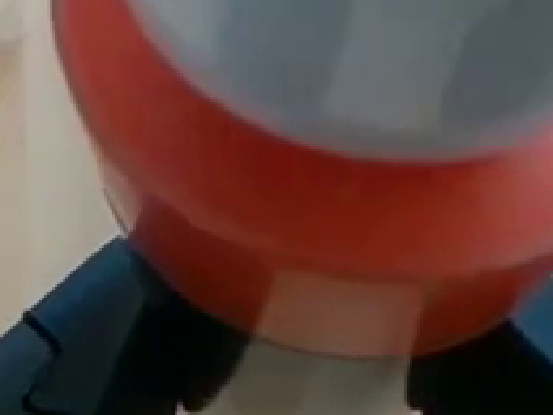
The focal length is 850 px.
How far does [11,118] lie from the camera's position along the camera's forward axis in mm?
200

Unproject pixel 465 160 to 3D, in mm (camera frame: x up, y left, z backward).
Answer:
(3, -12, -57)

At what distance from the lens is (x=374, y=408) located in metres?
0.092

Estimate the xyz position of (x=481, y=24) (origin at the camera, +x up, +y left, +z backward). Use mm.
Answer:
(10, -11, -45)

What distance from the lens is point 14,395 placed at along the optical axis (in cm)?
6.3

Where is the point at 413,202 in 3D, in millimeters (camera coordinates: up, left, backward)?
(1, -9, -57)

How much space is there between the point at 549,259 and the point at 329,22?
0.024 metres

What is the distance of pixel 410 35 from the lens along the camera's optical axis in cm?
4.6

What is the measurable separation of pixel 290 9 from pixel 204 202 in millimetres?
16

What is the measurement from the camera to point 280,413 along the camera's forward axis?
88 mm

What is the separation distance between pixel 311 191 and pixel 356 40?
0.013m

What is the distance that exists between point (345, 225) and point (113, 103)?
0.70 inches

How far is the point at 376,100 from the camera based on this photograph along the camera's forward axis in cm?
5.2

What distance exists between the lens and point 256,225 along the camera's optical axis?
2.24 inches

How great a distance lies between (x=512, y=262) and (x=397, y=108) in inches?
0.54

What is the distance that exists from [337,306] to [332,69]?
0.062 feet

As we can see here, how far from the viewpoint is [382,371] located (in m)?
0.079

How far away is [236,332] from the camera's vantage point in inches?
2.86
